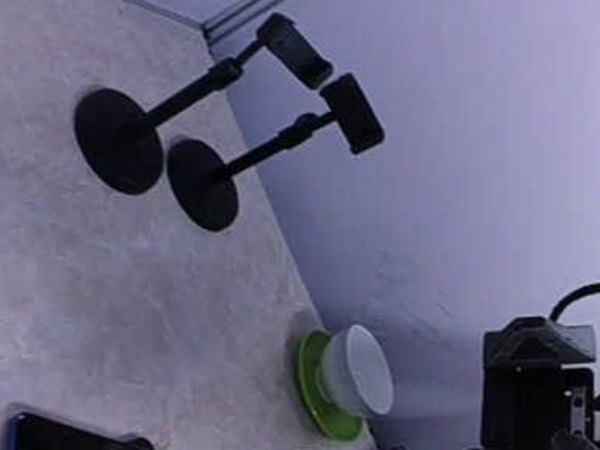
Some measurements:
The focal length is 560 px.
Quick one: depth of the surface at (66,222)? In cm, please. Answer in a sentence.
The surface at (66,222) lies at roughly 43.4 cm from the camera.

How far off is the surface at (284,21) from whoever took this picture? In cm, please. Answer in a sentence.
The z-distance from the camera to the surface at (284,21) is 41.0 cm.

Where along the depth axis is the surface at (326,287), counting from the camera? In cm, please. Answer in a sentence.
The picture puts the surface at (326,287) at a depth of 84.8 cm.

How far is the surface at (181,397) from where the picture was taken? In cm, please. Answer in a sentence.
From where the picture was taken, the surface at (181,397) is about 46.8 cm away.

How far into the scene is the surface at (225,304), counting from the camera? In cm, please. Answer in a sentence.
The surface at (225,304) appears at a camera distance of 59.3 cm.

